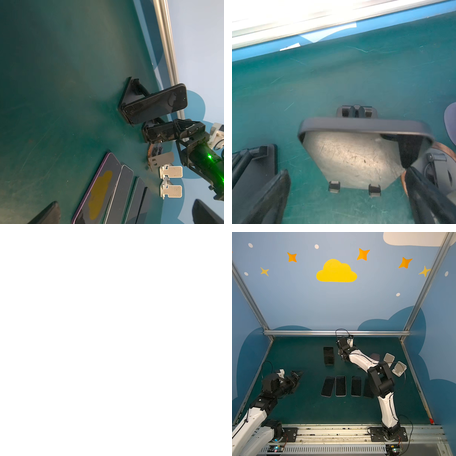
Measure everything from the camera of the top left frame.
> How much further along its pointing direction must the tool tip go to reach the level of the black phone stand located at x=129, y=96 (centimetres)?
28.8
